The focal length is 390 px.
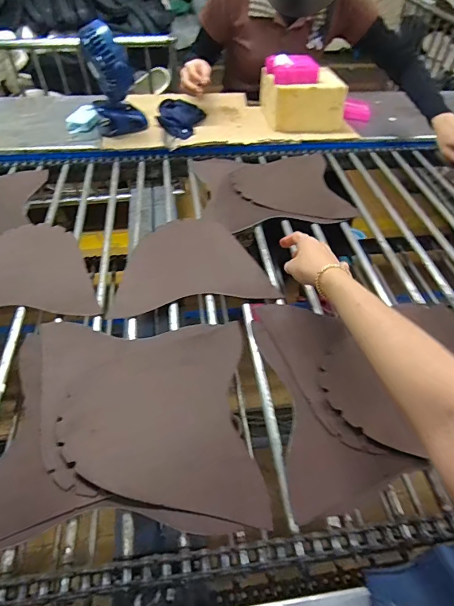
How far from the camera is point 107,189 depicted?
857mm

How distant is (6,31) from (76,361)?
1.373 m

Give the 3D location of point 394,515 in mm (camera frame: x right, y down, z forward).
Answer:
(181, 231, 426)

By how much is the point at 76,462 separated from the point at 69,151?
2.413 feet

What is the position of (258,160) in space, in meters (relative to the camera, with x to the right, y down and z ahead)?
(0.075, -0.341, 0.945)

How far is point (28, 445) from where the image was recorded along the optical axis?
0.455 meters

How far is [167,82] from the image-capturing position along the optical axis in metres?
1.445

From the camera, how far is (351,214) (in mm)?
790

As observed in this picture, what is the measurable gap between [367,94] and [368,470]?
1087 millimetres

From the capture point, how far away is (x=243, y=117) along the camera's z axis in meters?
1.014

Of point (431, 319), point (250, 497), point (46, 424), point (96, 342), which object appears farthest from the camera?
point (431, 319)

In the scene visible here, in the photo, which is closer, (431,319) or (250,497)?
(250,497)

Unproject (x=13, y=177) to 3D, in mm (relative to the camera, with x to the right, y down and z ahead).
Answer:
(-466, -275, 858)

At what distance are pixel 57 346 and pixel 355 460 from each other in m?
0.416

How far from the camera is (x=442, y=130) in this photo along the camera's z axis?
36.21 inches

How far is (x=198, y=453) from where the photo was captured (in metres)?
0.467

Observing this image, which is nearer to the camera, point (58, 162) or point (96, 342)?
point (96, 342)

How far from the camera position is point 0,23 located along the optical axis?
1373 millimetres

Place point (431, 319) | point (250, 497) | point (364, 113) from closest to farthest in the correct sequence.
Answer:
point (250, 497), point (431, 319), point (364, 113)

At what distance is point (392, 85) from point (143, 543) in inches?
46.96

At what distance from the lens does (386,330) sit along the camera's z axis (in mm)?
376

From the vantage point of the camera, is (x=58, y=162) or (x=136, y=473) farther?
(x=58, y=162)

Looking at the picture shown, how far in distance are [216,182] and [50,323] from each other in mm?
459
